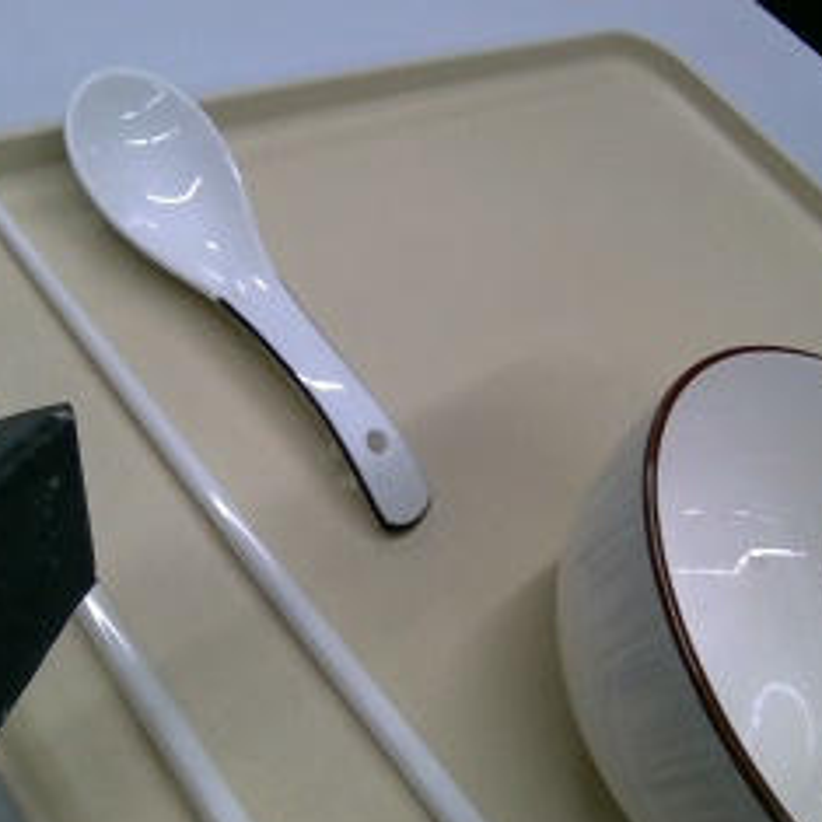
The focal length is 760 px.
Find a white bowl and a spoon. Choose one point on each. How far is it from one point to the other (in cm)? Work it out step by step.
White bowl: at (725, 746), depth ≈ 11.2 cm
Spoon: at (145, 145), depth ≈ 19.4 cm
Offset across the image ≈ 16.3 cm
Depth offset = 19.4 − 11.2 = 8.2 cm
Straight-line distance = √(offset across the image² + depth offset²) = √(16.3² + 8.2²) = 18.2 cm
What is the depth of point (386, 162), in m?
0.25
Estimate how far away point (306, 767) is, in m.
0.14
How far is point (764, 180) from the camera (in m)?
0.35
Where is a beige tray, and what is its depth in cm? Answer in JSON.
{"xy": [547, 232], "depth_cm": 26.5}
